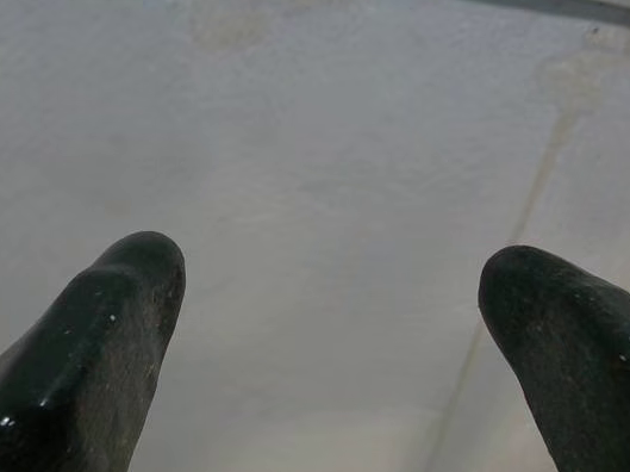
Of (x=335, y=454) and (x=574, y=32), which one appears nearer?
(x=574, y=32)

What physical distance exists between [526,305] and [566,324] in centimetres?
1.1

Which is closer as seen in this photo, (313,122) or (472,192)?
(313,122)

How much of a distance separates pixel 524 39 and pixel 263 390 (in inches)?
12.36

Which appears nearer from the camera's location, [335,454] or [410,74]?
[410,74]

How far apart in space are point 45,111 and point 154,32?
0.234 feet

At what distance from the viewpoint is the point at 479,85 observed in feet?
0.985

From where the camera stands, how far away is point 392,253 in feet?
1.159

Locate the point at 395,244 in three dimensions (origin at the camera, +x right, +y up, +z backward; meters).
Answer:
(0.059, -0.006, -0.350)

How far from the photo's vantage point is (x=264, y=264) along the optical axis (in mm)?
330

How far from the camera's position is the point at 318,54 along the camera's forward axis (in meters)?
0.265

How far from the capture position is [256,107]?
0.895ft

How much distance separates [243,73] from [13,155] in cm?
13.3

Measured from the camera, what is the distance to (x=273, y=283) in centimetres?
34.0

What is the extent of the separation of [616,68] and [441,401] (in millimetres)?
310

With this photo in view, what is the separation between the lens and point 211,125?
0.272m

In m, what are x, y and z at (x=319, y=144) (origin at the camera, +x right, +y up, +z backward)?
(0.003, 0.056, -0.294)

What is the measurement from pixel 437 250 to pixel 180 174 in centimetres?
19.5

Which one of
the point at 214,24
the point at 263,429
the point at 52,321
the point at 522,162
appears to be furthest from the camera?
the point at 263,429

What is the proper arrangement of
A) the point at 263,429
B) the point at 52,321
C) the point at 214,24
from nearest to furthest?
the point at 52,321
the point at 214,24
the point at 263,429

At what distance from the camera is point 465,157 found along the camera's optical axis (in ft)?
1.070

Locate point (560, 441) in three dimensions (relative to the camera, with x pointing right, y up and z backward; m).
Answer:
(0.040, -0.033, -0.080)

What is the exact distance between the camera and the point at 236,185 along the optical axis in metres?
0.294
